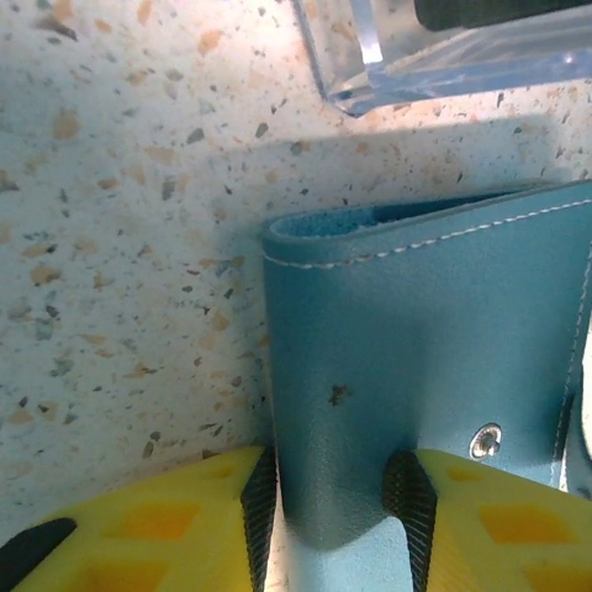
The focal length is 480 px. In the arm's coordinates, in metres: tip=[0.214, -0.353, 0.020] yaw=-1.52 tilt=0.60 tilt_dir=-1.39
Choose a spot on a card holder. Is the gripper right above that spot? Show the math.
Card holder: pixel (429, 320)
Going straight down, the gripper lands at: (339, 471)
Error right in the picture ≈ 0.012 m
Error up in the picture ≈ 0.033 m
Picture right, in the arm's axes = (cos(yaw), sin(yaw)) = (cos(-1.52), sin(-1.52)) = (0.051, -0.999)
Picture up, in the arm's axes = (-sin(yaw), cos(yaw)) = (0.999, 0.051)
Move = error right × picture right + error up × picture up = 0.012 × (0.051, -0.999) + 0.033 × (0.999, 0.051) = (0.034, -0.010) m
Target = tip + move = (0.214, -0.353) + (0.034, -0.010) = (0.248, -0.363) m
Length of the move = √(0.034² + (-0.010)²) = 0.035 m
Lined up (within 0.02 m)? 0.035 ≥ 0.02, so no
